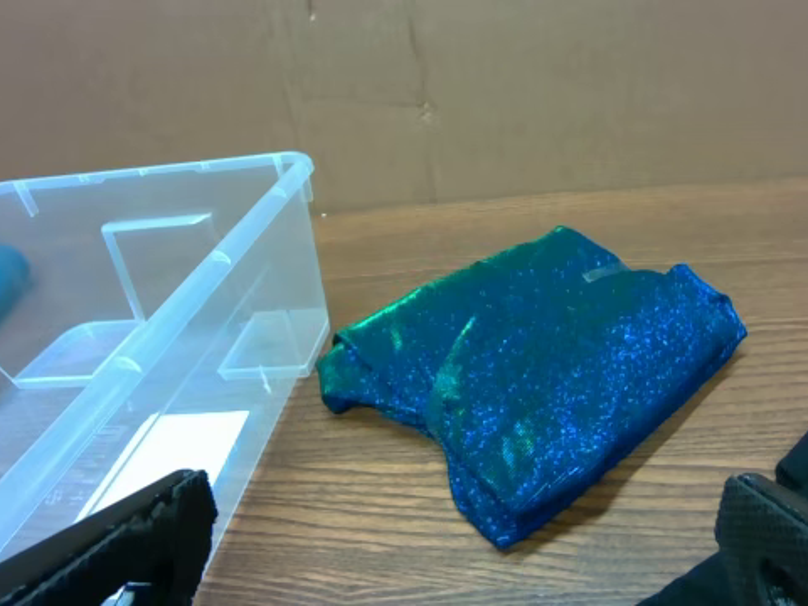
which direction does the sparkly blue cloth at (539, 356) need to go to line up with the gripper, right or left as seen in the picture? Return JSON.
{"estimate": "left"}

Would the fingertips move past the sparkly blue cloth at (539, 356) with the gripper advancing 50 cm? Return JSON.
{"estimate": true}

